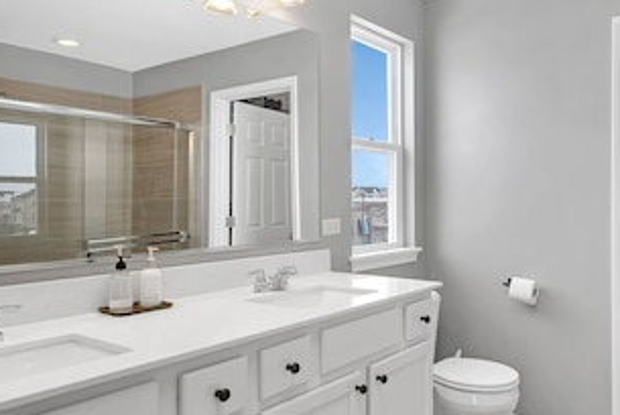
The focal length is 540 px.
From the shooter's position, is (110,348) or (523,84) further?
(523,84)

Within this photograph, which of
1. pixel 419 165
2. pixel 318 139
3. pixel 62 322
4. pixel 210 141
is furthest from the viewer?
pixel 419 165

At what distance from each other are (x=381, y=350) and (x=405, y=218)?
129cm

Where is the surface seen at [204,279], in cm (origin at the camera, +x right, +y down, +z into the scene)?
(-36, 26, 205)

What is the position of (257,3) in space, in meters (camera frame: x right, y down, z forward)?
(-0.19, -0.81, 2.20)

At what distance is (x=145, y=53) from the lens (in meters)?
1.91

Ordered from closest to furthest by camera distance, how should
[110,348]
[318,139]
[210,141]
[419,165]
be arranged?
[110,348]
[210,141]
[318,139]
[419,165]

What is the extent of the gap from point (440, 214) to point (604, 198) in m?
0.95

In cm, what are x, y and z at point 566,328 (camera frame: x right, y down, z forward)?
(132, 62, 262)

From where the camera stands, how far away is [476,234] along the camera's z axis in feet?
9.73

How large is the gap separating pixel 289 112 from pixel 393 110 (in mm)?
998

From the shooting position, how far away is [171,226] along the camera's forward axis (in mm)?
1971

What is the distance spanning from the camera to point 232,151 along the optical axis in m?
2.14

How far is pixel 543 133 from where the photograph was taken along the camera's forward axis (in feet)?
8.77

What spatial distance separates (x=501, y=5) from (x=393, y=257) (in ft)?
4.94

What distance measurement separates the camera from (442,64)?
3.10 metres

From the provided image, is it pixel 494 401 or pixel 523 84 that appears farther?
pixel 523 84

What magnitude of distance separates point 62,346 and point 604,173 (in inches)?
91.7

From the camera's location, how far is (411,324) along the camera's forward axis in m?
2.08

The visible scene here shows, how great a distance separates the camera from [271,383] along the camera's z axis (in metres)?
1.53

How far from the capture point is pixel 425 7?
10.4ft

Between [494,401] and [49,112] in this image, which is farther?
[494,401]

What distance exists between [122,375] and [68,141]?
0.84m
